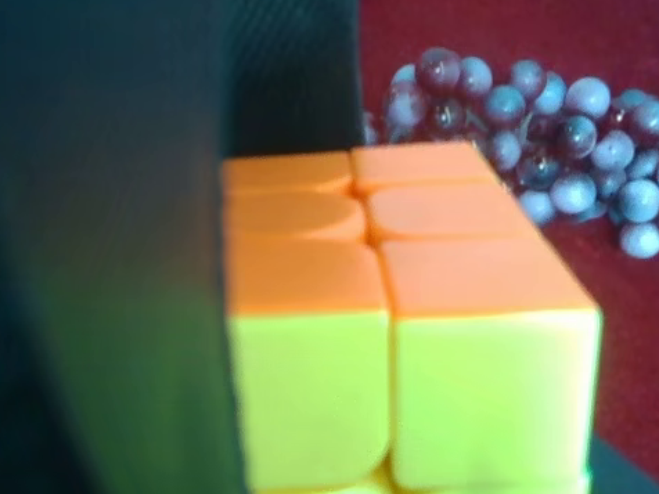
need distance pixel (561, 60) to pixel (544, 112)
Measure in inches. Leave out the unit. 3.5
For this image, determine the depth of pixel (443, 127). Measure in inches. Leave out the unit. 13.5
I'm wondering how far pixel (443, 127) is from pixel (370, 6). Measure in inches. Leave out the unit. 4.7
Pixel (561, 60) closer than 8 inches to the lens? no
Give me the range from the camera to pixel (370, 6). Measure in inches. Leave out the unit. 17.1
Estimate the camera's range to pixel (582, 201). Measure in inches. Leave out the unit. 13.5
